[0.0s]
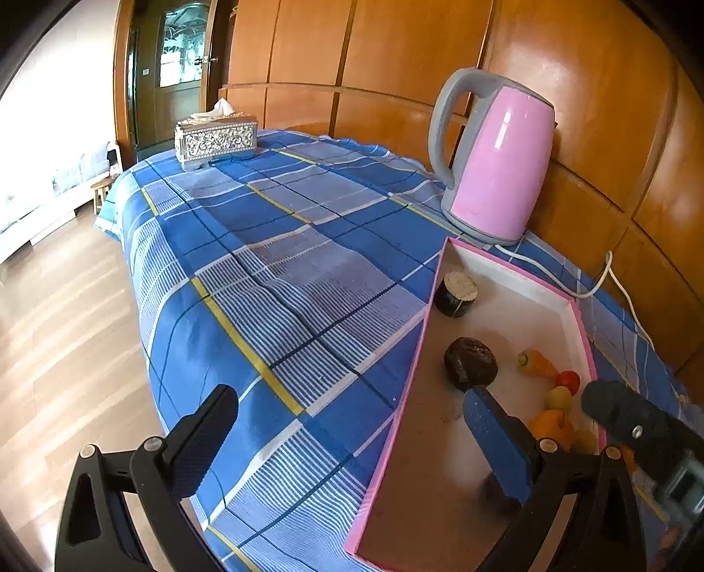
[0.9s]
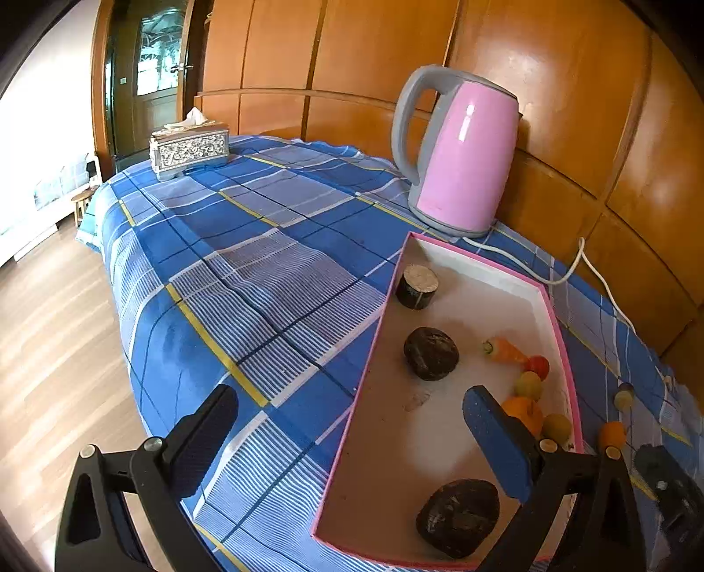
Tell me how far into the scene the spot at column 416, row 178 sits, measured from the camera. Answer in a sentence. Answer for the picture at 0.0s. The distance between the lens and the spot at column 416, row 178 is 0.483 meters.
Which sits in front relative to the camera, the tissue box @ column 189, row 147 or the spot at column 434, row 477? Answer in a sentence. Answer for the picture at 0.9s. Looking at the tissue box @ column 189, row 147 and the spot at column 434, row 477, what sits nearer the lens is the spot at column 434, row 477.
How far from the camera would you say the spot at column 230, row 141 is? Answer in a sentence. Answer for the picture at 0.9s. In camera coordinates, the spot at column 230, row 141 has a depth of 0.632 meters.
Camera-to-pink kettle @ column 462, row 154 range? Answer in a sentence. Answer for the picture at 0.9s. The depth at the pink kettle @ column 462, row 154 is 0.297 meters.
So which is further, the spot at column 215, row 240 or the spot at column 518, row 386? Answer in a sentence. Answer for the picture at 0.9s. Between the spot at column 215, row 240 and the spot at column 518, row 386, the more distant from the lens is the spot at column 215, row 240.
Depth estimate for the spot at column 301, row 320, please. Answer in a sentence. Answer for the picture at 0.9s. The camera is separated from the spot at column 301, row 320 by 0.219 meters.
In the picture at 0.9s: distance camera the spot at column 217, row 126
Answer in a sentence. From the lens, the spot at column 217, row 126 is about 0.421 meters away.
